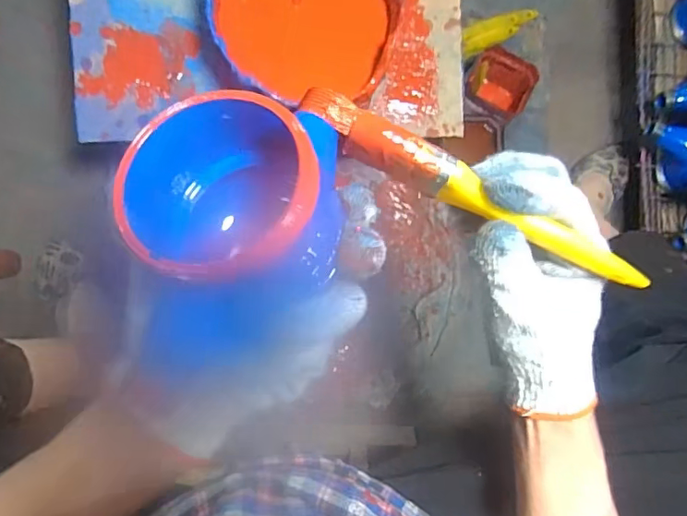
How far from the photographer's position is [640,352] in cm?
42.2

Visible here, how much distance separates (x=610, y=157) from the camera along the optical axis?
2.522ft

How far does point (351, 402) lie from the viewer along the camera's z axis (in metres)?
0.711

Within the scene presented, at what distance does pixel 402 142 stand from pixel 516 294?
10.2cm

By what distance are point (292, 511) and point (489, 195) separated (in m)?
0.269

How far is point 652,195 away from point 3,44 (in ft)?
2.960

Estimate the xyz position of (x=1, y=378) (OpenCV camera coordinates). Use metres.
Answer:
(-0.303, 0.106, 0.468)

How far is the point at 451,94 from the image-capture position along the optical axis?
1.749 feet

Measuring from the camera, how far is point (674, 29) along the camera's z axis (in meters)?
0.688

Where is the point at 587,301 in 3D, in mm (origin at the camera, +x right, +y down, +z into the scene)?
(137, 24, 288)

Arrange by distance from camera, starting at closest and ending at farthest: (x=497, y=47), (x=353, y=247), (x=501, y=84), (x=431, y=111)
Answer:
(x=353, y=247) < (x=431, y=111) < (x=497, y=47) < (x=501, y=84)

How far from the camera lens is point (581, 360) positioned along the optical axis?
299mm

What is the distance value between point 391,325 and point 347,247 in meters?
0.527

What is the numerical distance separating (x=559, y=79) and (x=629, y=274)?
2.158ft

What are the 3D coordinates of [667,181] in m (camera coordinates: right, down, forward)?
(0.421, -0.100, 0.667)

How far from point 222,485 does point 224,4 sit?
423mm

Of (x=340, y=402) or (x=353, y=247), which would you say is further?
(x=340, y=402)

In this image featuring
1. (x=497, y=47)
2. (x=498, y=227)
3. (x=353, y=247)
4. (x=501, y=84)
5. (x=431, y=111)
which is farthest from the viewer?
(x=501, y=84)

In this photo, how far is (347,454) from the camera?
0.697m

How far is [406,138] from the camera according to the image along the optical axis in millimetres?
244

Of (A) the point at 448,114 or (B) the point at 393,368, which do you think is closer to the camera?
(A) the point at 448,114

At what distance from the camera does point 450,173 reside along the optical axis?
0.802 ft

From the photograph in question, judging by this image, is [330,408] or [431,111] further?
[330,408]
